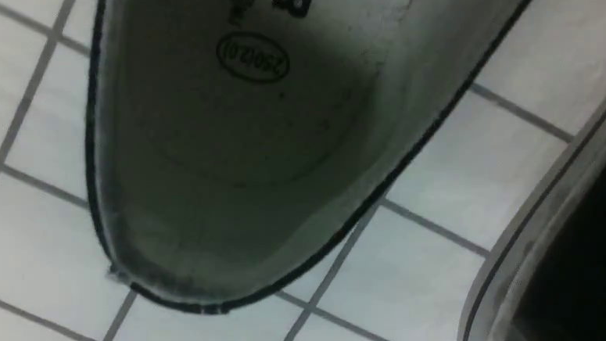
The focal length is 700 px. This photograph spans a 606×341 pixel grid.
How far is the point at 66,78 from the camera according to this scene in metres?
0.185

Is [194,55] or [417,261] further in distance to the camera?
[417,261]

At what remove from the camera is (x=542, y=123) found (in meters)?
0.195

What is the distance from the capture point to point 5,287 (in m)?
0.202

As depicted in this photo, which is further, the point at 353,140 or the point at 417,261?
the point at 417,261

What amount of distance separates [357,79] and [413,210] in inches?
1.93

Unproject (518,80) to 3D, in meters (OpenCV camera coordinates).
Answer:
(0.057, -0.024, 0.191)

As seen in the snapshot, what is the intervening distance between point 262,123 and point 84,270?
2.89 inches

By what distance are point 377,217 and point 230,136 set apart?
5.3 cm

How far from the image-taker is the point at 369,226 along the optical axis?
202 mm

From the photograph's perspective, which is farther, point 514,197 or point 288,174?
point 514,197

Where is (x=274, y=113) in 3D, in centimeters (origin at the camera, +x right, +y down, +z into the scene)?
(-0.7, -1.4, 17.0)

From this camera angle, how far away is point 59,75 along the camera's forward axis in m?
0.184

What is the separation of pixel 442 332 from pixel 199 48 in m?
0.113

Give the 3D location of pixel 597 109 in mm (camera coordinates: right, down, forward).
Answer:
(79, -16, 192)

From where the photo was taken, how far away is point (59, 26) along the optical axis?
181mm

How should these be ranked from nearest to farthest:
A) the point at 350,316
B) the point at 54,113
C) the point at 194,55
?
the point at 194,55 → the point at 54,113 → the point at 350,316

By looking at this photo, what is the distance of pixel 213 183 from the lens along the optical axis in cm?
17.3

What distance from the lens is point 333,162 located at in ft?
0.571

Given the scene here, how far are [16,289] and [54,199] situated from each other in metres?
0.031

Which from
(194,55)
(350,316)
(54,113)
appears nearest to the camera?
(194,55)

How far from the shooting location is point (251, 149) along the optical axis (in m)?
0.173
